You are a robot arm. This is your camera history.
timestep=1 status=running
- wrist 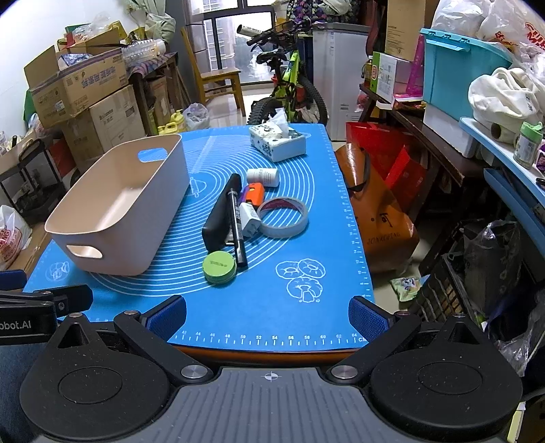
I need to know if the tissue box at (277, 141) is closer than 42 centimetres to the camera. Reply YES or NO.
NO
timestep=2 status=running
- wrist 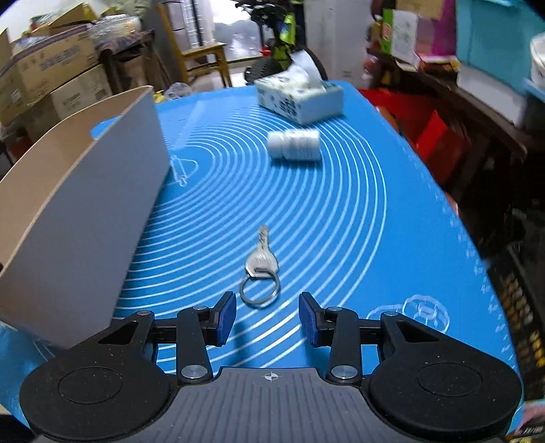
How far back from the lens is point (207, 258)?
21.7 centimetres
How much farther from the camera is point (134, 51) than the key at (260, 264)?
89.2 centimetres
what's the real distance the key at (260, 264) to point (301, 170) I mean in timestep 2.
13.5 centimetres
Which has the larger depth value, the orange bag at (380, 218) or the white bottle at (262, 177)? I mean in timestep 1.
The orange bag
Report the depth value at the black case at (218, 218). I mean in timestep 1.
38.5 centimetres
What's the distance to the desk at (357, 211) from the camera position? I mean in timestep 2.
23.5 centimetres
